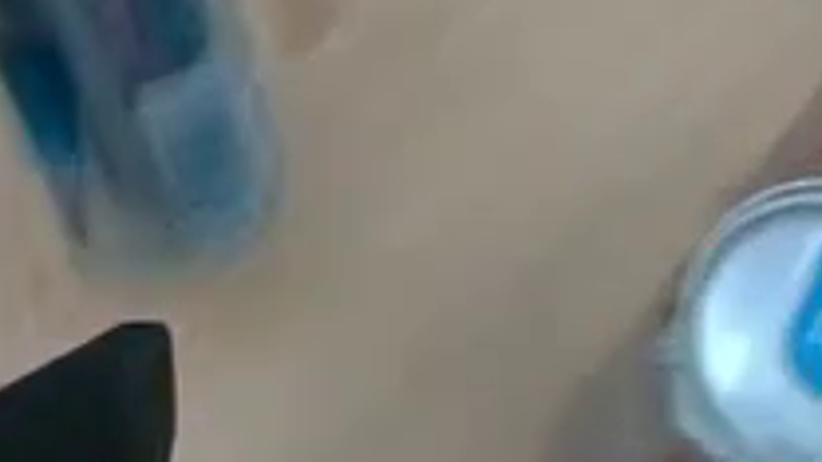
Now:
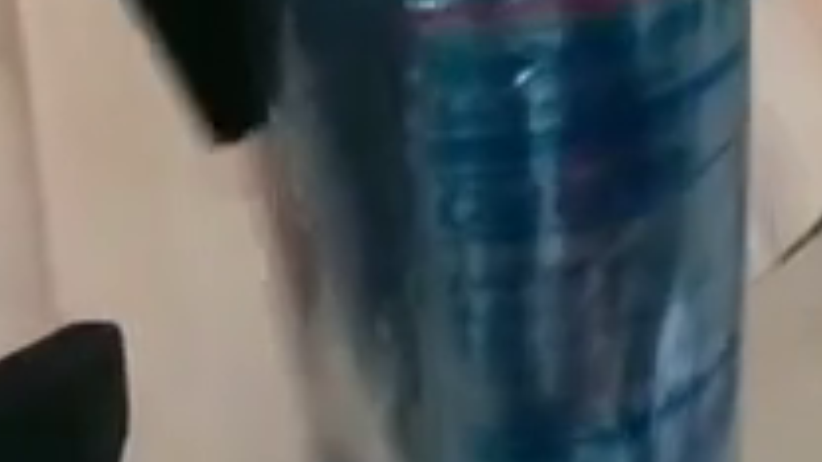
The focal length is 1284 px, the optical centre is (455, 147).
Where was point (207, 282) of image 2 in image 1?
hidden
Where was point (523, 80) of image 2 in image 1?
moved
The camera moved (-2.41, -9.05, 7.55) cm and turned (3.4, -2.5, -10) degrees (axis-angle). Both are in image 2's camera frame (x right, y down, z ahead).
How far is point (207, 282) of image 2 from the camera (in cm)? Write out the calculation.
Match in image 1: hidden, so can't triangulate
Estimated depth ≈ 44.5 cm
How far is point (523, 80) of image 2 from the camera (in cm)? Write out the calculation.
Match in image 1: it moved, so can't triangulate
Estimated depth ≈ 10.6 cm
